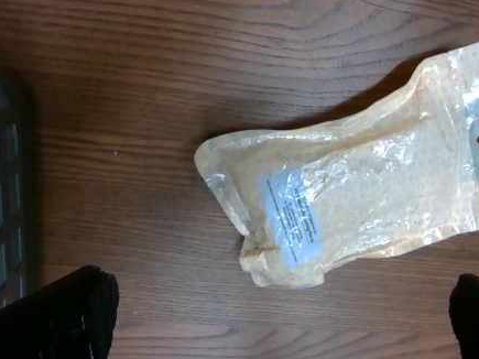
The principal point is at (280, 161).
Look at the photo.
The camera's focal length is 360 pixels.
[request] Express the crinkled pouch's location in a fingertip-centered frame whose axes match the camera (x right, y down, z forward). Units: inches.
[reply] (2.7, -0.6, 6.8)
